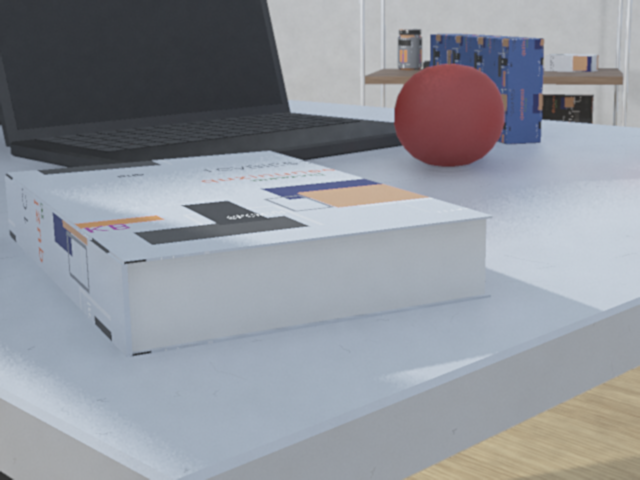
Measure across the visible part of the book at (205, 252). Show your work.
Actual size ≈ 20.0 cm
Opposite edges: (40, 266), (485, 230)
Size in pixels = √((485 - 40)² + (266 - 230)²) = 446 px
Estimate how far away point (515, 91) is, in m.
0.847
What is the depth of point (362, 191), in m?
0.464
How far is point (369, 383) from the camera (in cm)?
32.2
